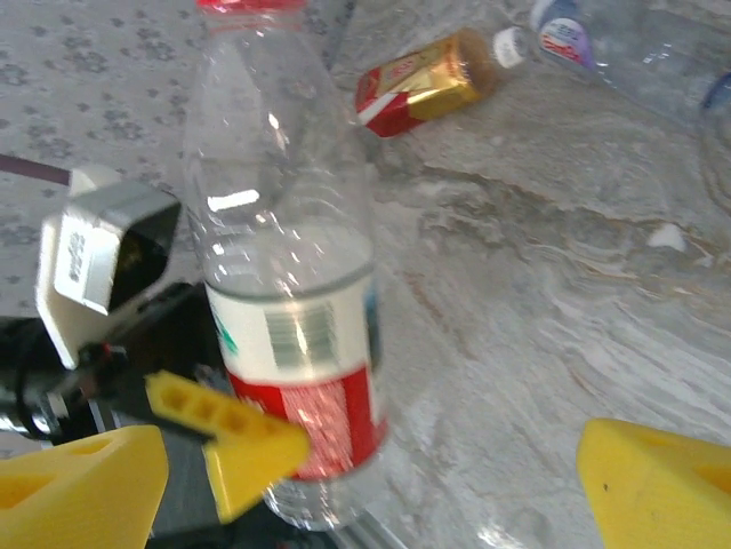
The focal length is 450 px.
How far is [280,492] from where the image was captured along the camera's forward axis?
0.186 metres

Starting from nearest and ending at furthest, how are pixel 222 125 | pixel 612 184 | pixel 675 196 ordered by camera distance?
pixel 222 125 < pixel 675 196 < pixel 612 184

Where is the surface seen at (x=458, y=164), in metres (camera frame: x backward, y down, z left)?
(-0.445, -0.111, -0.091)

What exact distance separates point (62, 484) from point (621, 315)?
320mm

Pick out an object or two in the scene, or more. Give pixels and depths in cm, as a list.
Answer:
- blue-capped bottle (565, 34): 33.5 cm

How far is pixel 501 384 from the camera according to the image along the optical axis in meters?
0.347

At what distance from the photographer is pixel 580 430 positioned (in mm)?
298

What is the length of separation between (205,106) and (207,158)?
0.053 ft

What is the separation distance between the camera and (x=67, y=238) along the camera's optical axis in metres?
0.157

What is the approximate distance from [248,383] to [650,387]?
24.9 cm

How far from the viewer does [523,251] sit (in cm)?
36.7

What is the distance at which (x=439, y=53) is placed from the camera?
0.414 meters

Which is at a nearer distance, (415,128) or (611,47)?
(611,47)

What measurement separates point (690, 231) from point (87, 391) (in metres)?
0.345

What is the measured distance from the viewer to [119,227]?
0.507 ft

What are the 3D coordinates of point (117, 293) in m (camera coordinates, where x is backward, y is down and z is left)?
(-0.167, 0.007, 0.094)

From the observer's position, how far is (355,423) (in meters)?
0.177

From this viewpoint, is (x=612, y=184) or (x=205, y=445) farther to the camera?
(x=612, y=184)
